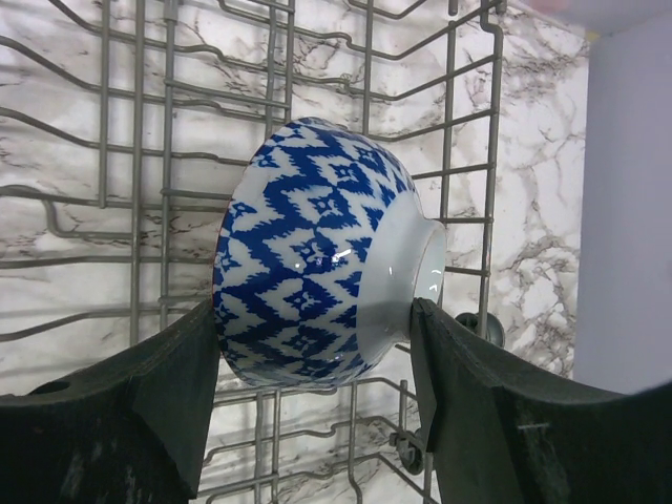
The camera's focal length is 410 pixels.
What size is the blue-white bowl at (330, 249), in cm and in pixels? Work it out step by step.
Actual size: about 9.3 cm
Edges: (282, 384), (374, 144)
Size in pixels = sqrt((374 - 282)^2 + (384 - 144)^2) = 257 px
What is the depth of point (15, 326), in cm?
19.9
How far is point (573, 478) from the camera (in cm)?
5.6
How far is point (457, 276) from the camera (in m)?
0.356
